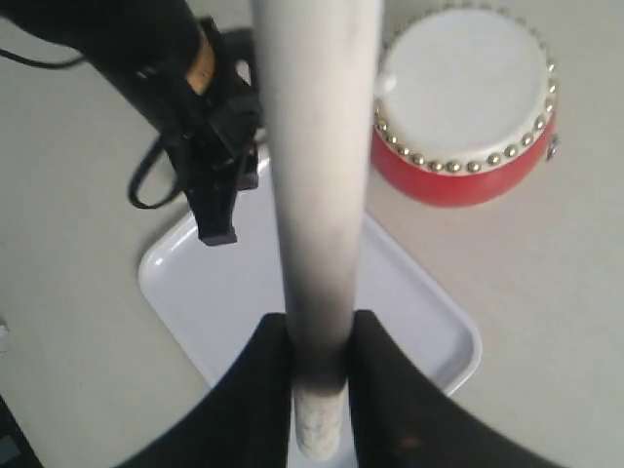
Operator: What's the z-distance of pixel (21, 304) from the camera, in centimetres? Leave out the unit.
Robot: 46.5
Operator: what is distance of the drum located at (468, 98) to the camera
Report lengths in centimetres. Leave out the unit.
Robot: 30.8
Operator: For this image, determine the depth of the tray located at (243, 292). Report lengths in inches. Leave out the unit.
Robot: 16.7
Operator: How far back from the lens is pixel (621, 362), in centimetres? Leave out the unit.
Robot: 35.9
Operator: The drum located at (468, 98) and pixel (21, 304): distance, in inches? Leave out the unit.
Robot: 17.3
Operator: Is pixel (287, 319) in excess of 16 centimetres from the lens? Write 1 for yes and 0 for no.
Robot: 0
